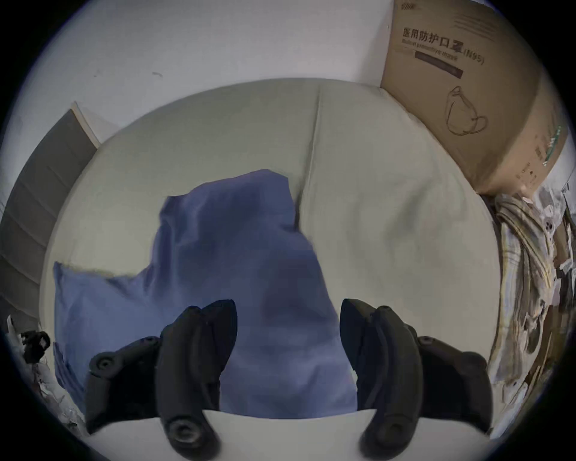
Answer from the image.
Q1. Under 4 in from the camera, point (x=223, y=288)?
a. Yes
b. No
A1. b

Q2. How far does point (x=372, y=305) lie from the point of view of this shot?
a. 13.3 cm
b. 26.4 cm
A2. a

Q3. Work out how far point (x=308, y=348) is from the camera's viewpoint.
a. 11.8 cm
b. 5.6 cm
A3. a

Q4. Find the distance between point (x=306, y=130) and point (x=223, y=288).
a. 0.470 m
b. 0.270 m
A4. b

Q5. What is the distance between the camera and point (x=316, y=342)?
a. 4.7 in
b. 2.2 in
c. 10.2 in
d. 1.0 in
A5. a

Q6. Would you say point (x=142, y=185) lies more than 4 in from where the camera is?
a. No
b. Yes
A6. b

